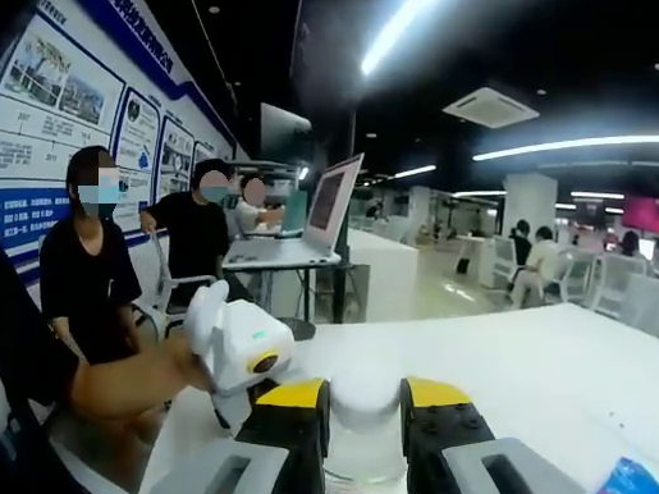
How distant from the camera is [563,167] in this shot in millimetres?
3526

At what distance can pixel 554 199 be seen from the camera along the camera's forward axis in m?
3.791

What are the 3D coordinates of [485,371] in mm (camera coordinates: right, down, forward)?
(264, 215, 375)

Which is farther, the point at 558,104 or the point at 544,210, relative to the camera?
the point at 544,210

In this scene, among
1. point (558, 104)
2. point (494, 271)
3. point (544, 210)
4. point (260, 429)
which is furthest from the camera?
point (544, 210)

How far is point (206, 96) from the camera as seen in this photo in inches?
117.53

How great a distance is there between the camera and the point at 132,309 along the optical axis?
858mm

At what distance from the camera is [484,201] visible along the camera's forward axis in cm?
465.1

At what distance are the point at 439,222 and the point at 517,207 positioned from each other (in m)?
1.628

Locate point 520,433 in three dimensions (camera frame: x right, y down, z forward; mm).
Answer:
(232, 235, 217)

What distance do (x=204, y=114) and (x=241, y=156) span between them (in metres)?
2.273

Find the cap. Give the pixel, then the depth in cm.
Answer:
(364, 396), 9.7 cm

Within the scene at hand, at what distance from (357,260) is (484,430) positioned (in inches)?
76.04

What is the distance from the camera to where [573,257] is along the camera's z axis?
1.910 meters

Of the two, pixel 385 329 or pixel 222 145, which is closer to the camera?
pixel 385 329

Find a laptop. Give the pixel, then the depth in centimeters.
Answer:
(325,204), 74.2 centimeters

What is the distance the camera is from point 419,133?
4294mm

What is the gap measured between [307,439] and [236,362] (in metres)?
0.132

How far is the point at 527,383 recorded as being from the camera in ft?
1.046
